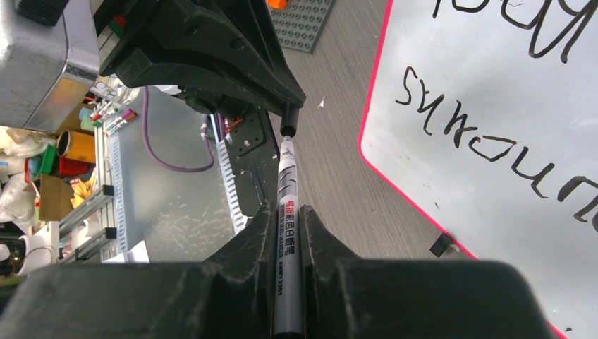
measured depth of pixel x=513, y=246:
273 millimetres
estimated depth of pixel x=547, y=68:
198 millimetres
measured distance pixel x=547, y=68 to pixel x=513, y=246:
158 millimetres
measured depth of pixel x=551, y=274:
253 millimetres
distance camera to pixel x=548, y=188:
227 millimetres
distance pixel x=548, y=188 to pixel x=185, y=84:
266 millimetres
viewer distance to pixel x=207, y=54:
165 millimetres
pixel x=452, y=19 camera depth:
236 millimetres
